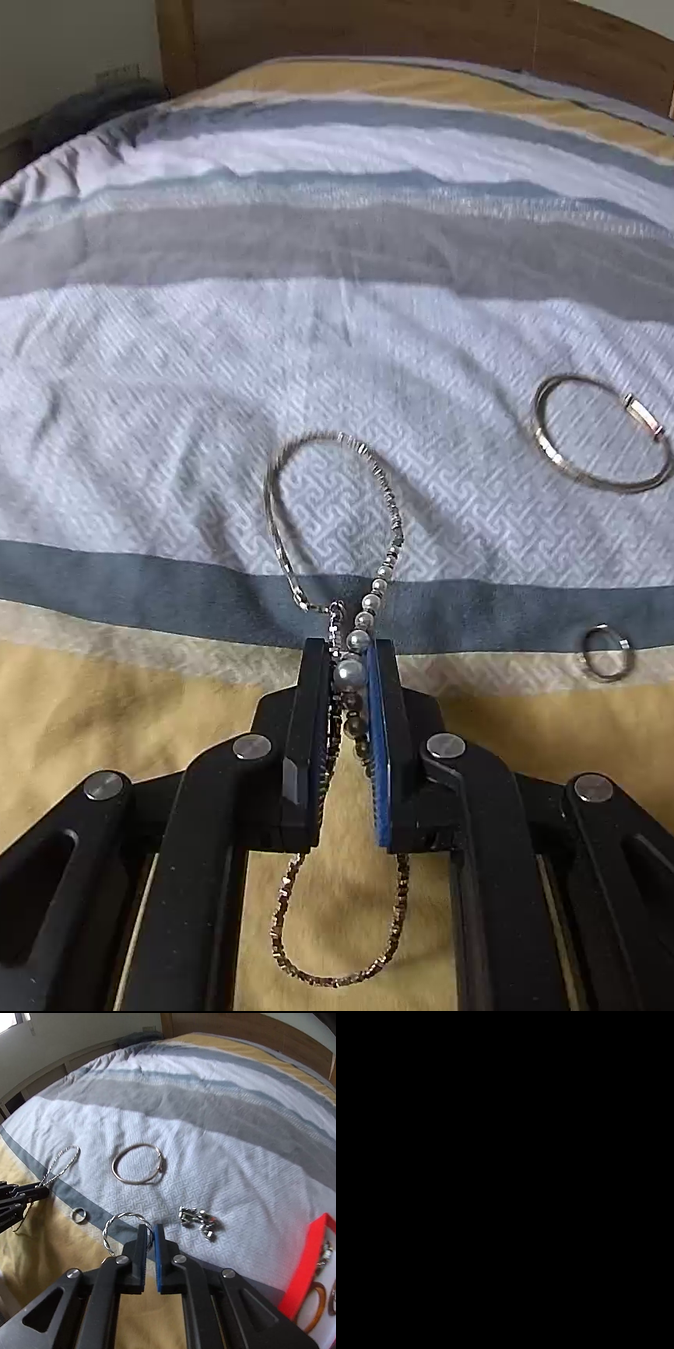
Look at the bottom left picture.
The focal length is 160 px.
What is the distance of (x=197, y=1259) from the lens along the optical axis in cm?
13.7

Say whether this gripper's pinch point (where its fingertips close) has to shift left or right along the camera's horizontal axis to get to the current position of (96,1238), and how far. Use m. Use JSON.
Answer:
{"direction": "left", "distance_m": 0.065}

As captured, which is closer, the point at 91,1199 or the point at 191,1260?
the point at 191,1260

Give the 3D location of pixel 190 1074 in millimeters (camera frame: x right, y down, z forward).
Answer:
(77, -328, 405)

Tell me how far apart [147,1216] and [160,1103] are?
0.237 metres

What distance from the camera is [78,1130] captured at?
255mm

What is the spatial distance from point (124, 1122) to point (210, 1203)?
7.83 inches

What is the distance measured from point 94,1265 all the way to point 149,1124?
220mm

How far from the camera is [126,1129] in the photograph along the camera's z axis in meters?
0.247

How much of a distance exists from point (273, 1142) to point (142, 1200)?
0.228m

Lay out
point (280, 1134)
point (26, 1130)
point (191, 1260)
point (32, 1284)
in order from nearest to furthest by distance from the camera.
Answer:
point (191, 1260)
point (32, 1284)
point (280, 1134)
point (26, 1130)

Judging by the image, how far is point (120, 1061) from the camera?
567 mm

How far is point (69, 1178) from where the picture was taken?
0.194m

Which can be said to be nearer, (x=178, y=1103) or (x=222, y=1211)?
(x=222, y=1211)

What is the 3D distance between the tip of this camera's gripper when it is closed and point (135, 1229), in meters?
0.037

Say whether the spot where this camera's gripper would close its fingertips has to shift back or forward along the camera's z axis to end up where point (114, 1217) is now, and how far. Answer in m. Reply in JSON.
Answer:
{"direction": "forward", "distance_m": 0.034}

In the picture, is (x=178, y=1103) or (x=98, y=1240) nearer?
(x=98, y=1240)

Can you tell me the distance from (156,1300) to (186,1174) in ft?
0.465

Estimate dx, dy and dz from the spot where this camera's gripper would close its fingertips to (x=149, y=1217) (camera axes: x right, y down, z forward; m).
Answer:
(-0.007, -0.003, 0.036)

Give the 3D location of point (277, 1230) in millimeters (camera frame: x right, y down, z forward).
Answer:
(127, 54, 144)

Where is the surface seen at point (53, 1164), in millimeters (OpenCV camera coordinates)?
(-185, -29, 208)

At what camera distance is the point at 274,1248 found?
133mm

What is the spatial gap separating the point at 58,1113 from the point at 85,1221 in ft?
1.017

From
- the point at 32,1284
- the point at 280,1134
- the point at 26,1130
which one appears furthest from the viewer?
the point at 26,1130

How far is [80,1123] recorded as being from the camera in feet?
0.882

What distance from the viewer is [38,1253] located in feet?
0.435

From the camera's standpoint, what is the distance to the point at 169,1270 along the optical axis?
72 mm
